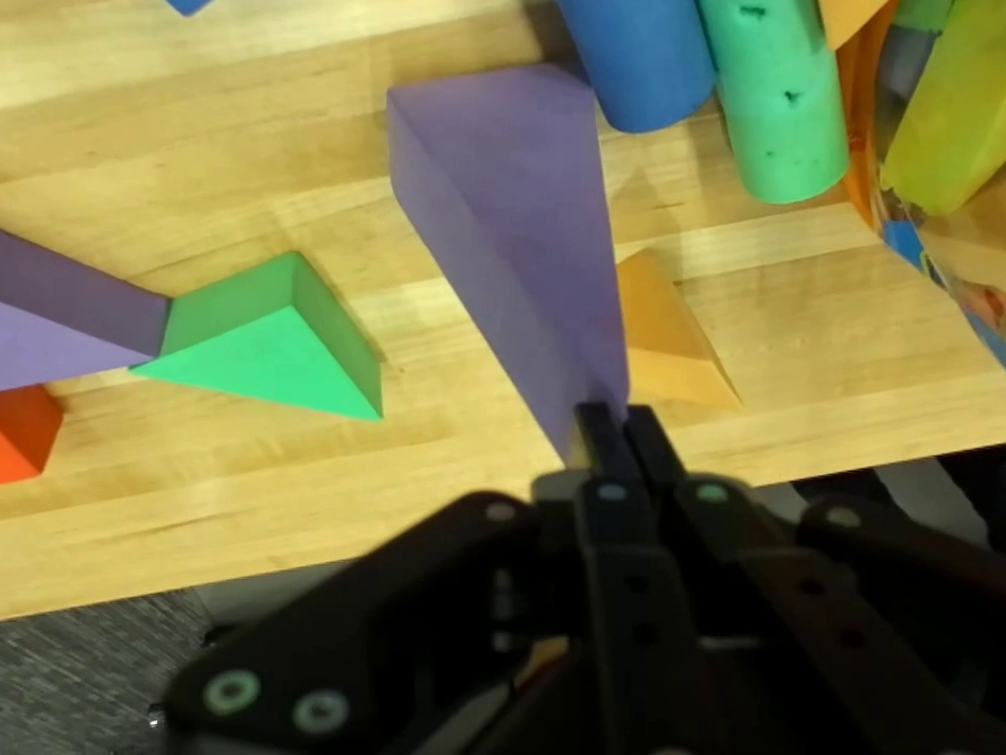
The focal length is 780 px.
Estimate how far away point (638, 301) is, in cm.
31.7
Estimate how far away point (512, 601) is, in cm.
12.0
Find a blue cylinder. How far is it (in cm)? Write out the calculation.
Location: (640, 59)
Endpoints: (583, 67), (704, 33)
Size in pixels = √((704 - 583)² + (67 - 33)²) = 126 px
Physical size ≈ 3.8 cm
Distance = focal length · physical size / size in pixels = 780 · 3.8 / 126 = 23.5 cm
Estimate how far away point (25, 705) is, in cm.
258.5
